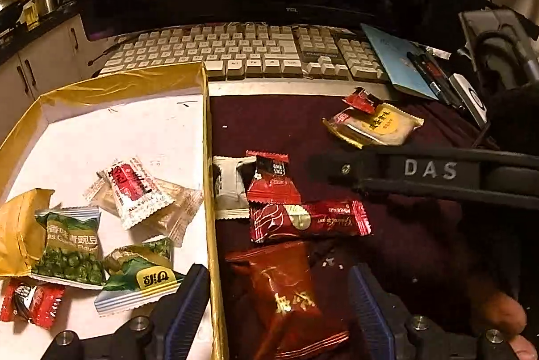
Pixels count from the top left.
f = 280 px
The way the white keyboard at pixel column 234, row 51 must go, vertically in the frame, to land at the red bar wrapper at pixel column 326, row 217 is down.
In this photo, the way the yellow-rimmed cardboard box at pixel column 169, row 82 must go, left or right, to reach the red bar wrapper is right.
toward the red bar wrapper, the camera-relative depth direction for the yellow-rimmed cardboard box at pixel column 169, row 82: closer
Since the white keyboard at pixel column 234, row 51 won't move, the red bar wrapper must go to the left in the image to meet it.
